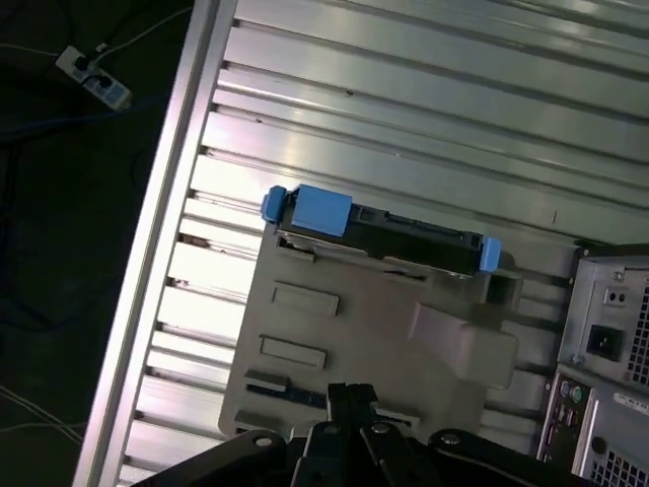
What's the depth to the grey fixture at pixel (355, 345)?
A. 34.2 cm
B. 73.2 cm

A.

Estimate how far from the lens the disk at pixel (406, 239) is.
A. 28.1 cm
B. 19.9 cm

B.

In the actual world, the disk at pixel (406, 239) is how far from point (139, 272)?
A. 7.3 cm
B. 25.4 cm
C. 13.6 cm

B.

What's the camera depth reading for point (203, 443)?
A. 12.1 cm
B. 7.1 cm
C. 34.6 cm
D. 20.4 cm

C.

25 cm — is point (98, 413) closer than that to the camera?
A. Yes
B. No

B.

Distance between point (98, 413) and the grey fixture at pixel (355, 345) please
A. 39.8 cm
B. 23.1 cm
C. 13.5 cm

B.

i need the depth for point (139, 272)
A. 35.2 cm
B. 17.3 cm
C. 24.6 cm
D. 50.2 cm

A.

